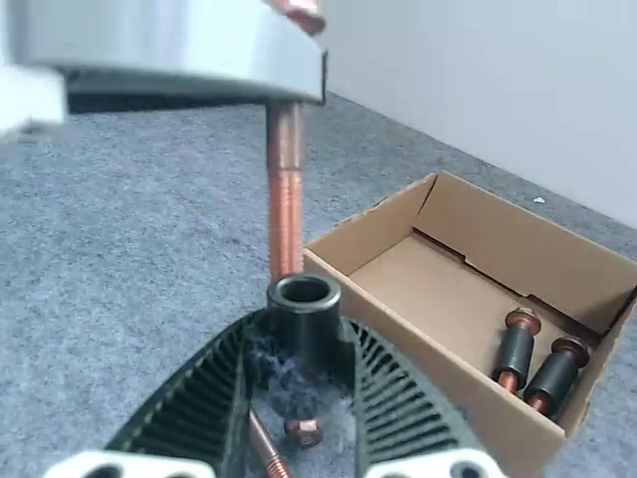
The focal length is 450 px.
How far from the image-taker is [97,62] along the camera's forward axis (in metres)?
0.060

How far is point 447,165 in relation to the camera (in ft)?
1.531

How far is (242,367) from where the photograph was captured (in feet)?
0.332

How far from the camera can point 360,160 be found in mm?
457

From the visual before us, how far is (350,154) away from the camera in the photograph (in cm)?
46.5

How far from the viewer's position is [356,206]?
38.6 cm

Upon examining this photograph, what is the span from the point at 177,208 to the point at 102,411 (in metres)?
0.175

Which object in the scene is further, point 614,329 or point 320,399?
point 614,329

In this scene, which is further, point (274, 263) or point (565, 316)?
point (565, 316)

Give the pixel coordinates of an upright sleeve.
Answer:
[301,300]

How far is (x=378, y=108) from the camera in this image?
0.567 metres

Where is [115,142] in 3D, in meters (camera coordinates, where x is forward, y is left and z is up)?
(0.426, 0.202, 0.091)

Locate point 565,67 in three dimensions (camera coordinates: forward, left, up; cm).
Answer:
(40.6, -21.3, 15.5)

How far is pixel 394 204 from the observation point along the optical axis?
0.313 m

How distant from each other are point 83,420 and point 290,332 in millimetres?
164

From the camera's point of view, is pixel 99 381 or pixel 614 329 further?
pixel 614 329

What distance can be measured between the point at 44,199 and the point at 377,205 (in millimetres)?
254

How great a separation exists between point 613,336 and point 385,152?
0.289 meters
